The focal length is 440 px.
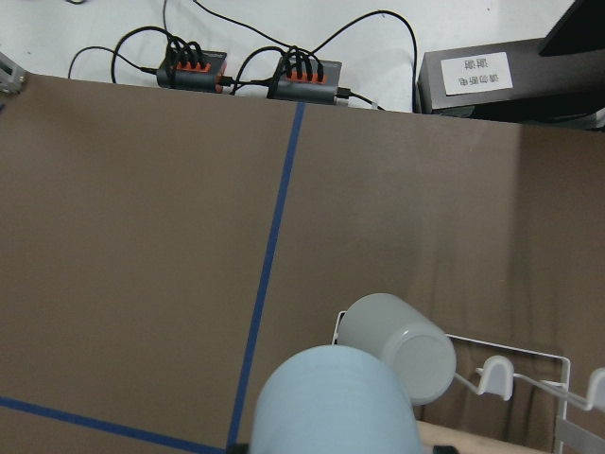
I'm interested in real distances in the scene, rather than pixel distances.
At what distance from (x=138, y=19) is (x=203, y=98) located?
0.279 metres

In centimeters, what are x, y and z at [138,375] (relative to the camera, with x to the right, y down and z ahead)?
(-18.2, 16.5, 48.2)

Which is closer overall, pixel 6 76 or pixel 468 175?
pixel 468 175

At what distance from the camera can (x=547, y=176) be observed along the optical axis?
47.1 centimetres

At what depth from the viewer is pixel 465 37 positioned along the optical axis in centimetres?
62.7

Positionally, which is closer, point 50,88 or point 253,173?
point 253,173

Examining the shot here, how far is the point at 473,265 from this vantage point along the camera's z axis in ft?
1.516

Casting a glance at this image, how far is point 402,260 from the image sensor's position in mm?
472

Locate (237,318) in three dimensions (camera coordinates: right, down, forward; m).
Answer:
(-0.073, 0.102, 0.481)

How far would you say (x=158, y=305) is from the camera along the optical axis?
1.625 feet

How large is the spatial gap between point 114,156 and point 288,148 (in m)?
0.218

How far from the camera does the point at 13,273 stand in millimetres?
526

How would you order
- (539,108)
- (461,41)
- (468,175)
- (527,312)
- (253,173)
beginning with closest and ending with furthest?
(527,312)
(468,175)
(253,173)
(539,108)
(461,41)

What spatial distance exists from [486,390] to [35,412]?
476 millimetres

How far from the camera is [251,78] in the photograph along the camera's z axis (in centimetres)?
65.0

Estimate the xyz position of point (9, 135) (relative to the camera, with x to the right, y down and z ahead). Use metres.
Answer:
(-0.382, -0.117, 0.566)

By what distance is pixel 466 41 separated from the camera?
0.625 meters

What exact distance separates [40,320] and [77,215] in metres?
0.129

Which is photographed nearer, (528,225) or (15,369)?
(528,225)

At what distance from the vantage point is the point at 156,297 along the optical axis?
0.497m

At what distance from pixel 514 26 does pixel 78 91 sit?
23.81 inches

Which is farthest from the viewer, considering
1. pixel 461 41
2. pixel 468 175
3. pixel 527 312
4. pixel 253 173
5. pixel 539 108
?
pixel 461 41

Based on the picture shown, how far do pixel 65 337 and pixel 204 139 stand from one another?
0.280 metres
